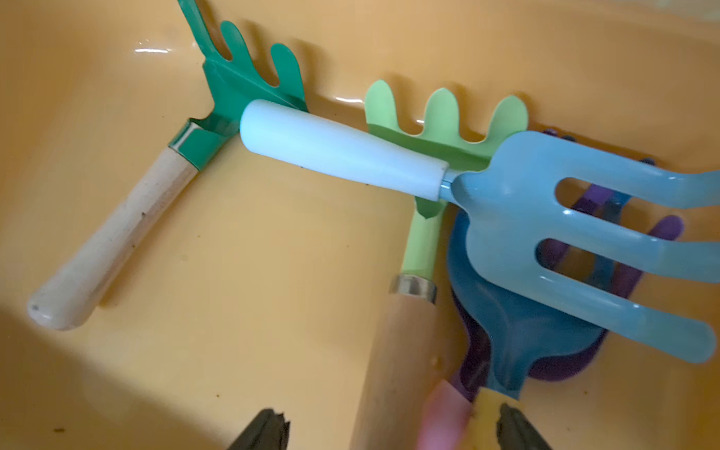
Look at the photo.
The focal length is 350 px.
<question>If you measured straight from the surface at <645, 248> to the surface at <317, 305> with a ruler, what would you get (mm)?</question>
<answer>135 millimeters</answer>
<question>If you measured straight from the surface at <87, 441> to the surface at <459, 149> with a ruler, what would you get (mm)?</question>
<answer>211 millimeters</answer>
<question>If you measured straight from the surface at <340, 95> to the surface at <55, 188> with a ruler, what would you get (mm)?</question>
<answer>167 millimeters</answer>
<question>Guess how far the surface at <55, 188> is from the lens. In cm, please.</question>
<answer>20.6 centimeters</answer>
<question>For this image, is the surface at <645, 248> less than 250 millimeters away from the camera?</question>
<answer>yes</answer>
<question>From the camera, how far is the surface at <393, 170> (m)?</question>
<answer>0.143 meters</answer>
